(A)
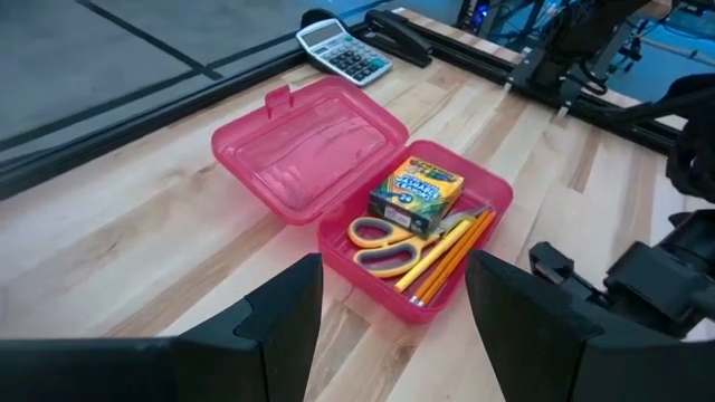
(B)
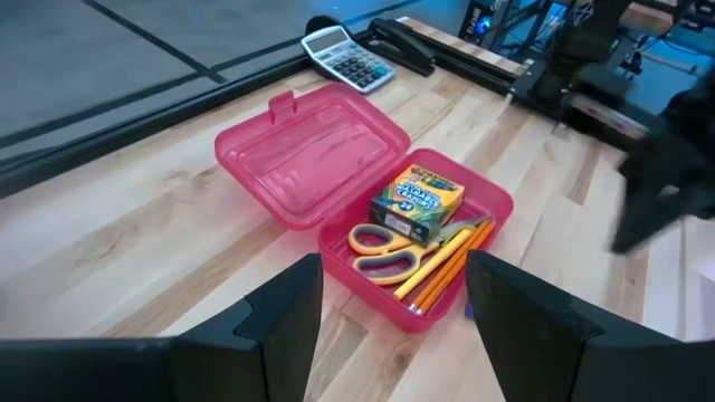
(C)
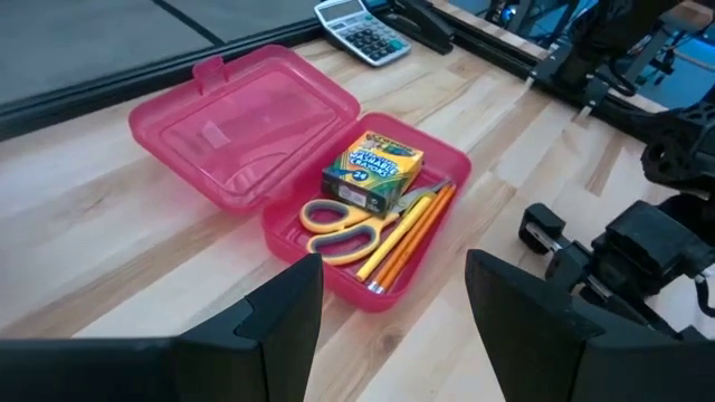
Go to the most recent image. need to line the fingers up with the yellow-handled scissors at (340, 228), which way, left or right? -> Left.
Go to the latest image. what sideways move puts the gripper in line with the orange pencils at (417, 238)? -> I'd say 4.4 centimeters to the right.
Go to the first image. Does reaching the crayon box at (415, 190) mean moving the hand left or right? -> Right, no doubt.
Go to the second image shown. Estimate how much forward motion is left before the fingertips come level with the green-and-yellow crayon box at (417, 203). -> The green-and-yellow crayon box at (417, 203) is 27.0 centimeters ahead.
